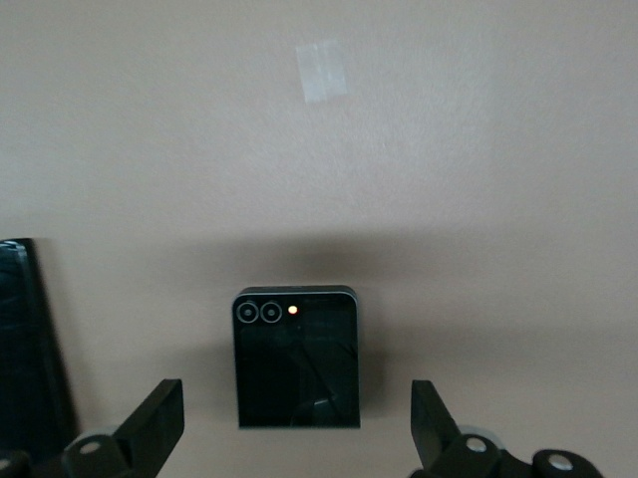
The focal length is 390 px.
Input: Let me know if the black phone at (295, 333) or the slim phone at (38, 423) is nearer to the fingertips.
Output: black phone
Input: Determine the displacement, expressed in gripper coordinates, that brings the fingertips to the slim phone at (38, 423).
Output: 0.165 m to the left, 0.055 m down and 0.067 m forward
